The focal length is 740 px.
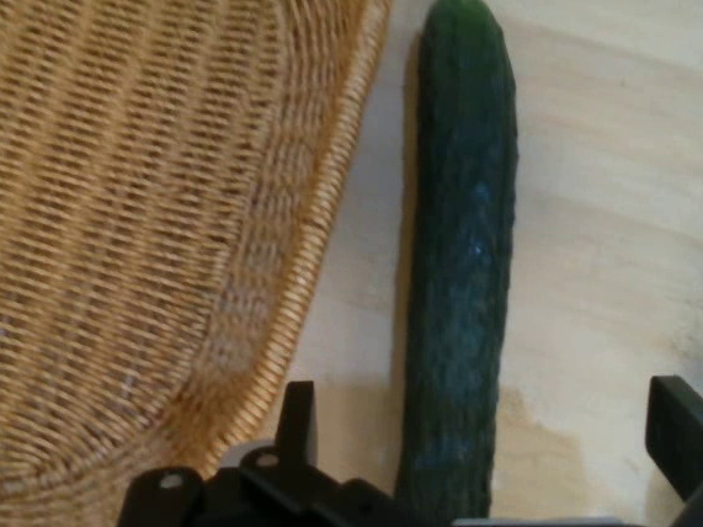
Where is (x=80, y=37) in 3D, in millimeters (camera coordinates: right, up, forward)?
(-118, 98, 326)

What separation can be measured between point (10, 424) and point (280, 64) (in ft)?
0.591

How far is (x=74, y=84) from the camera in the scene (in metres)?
0.322

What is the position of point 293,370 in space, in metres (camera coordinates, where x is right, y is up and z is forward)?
(-0.023, -0.042, 0.291)

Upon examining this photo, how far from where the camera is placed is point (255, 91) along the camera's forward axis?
1.033ft

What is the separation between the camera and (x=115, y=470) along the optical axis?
0.280 meters

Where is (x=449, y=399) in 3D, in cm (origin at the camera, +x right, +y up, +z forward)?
(3.5, -4.8, 26.2)

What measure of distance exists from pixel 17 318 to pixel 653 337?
9.72 inches

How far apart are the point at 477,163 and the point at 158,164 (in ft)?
0.433

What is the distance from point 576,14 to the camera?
32.3 cm

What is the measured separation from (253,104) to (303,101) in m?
0.022

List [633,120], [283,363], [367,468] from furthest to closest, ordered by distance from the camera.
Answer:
1. [633,120]
2. [367,468]
3. [283,363]

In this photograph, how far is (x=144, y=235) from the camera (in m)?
0.303

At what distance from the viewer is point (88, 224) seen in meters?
0.306

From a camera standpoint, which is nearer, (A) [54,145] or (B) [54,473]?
(B) [54,473]

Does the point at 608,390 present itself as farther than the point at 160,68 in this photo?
No

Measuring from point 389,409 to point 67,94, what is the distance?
0.626 ft

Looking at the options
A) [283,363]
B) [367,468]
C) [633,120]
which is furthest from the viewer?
[633,120]

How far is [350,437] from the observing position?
0.927 ft

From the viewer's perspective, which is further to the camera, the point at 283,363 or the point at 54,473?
the point at 54,473

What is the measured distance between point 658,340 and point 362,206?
0.125 meters

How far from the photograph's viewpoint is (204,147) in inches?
12.24

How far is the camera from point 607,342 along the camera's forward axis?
28.7 centimetres
